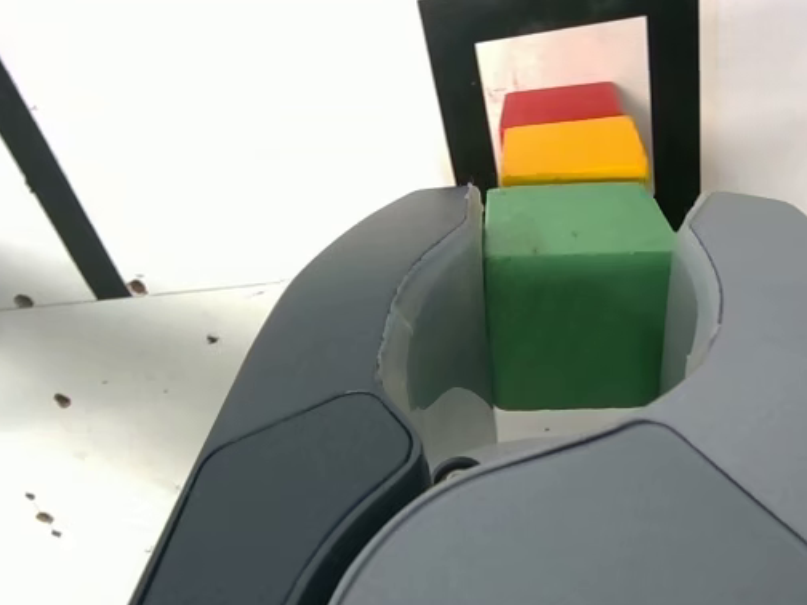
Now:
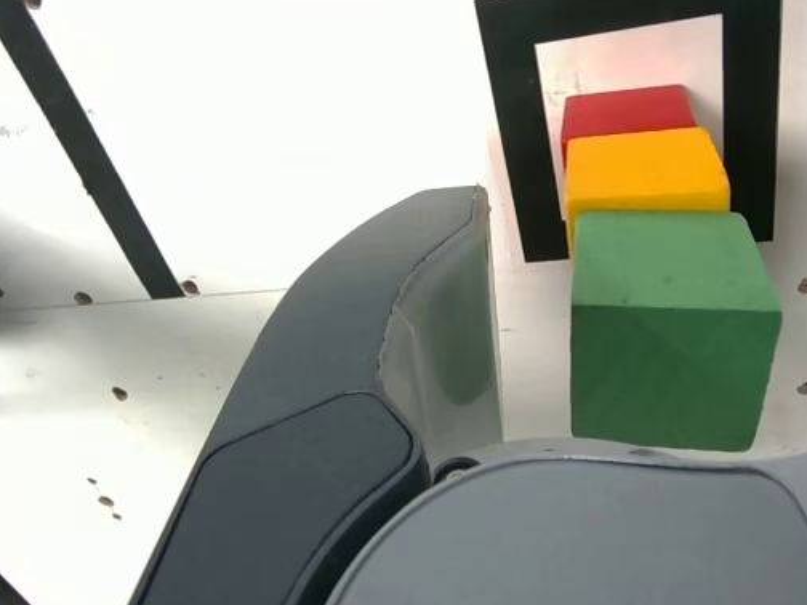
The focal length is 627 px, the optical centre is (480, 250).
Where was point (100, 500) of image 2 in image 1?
[38, 516]
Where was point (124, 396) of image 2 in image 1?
[67, 403]
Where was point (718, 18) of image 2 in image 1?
[643, 20]
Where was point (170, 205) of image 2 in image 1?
[117, 203]
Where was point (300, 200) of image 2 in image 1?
[249, 197]
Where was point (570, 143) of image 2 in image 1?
[507, 131]
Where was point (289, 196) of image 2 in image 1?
[238, 192]
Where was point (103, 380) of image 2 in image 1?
[44, 387]
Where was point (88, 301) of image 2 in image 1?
[29, 304]
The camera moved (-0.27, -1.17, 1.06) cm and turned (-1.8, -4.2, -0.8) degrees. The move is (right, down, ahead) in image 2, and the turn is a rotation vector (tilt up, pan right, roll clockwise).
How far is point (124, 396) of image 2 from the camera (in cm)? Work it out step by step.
Same point in image 1: (67, 403)
Lens distortion: small
Corrected for the turn = (67, 403) rotated by (1.8, 4.2, 0.8) degrees = (131, 371)
Shift in y = 371 - 396 = -25 px
Pixels from centre = 371 - 250 = 121 px
Depth = (focal length * move down - pixels from centre * move ahead) / shift = (627 * (-1.17) - 121 * 1.06) / (-25) = (-733.59 - 128.26) / (-25) = -861.85 / (-25) = 34.5 cm
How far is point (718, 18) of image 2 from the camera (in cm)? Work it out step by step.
Same point in image 1: (643, 20)
Lens distortion: small
Corrected for the turn = (643, 20) rotated by (1.8, 4.2, 0.8) degrees = (699, -5)
Shift in y = -5 - 18 = -23 px
Pixels from centre = -5 - 250 = -255 px
Depth = (focal length * move down - pixels from centre * move ahead) / shift = (627 * (-1.17) - (-255) * 1.06) / (-23) = (-733.59 - (-270.3)) / (-23) = -463.29 / (-23) = 20.1 cm
